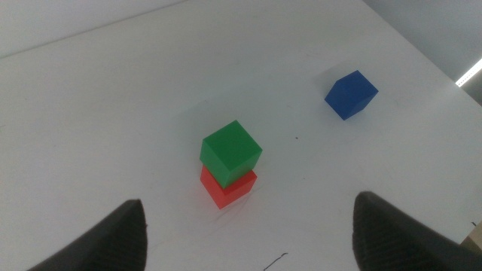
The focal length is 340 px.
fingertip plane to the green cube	24.8 centimeters.
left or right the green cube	Left.
